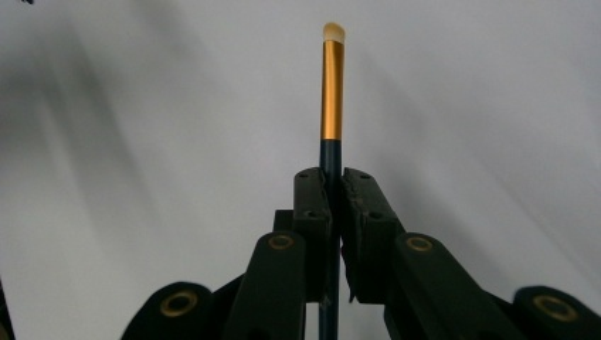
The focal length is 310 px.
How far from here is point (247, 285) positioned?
0.054 meters

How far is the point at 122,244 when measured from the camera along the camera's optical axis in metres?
0.179

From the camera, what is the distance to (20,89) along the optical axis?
0.230m

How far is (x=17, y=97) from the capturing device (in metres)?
0.229

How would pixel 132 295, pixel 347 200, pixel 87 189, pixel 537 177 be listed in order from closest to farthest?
1. pixel 347 200
2. pixel 537 177
3. pixel 132 295
4. pixel 87 189

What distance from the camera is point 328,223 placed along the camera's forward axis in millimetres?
72

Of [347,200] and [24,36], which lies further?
[24,36]

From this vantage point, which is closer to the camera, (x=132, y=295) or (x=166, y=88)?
(x=132, y=295)

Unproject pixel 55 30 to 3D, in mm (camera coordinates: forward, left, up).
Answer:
(238, 190, 109)

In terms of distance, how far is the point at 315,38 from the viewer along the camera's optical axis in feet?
0.607

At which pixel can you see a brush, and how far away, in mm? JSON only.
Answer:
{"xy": [333, 85], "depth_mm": 90}

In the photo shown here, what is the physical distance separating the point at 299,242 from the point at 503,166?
0.400 ft

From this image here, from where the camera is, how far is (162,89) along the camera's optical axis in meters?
0.202

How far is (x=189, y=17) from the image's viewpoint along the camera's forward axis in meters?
0.213

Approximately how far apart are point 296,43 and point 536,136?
0.136 meters

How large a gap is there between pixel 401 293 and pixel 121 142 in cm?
19.7

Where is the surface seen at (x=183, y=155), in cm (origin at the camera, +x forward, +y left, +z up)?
(18.5, 7.0, 0.9)

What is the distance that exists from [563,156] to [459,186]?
46 millimetres
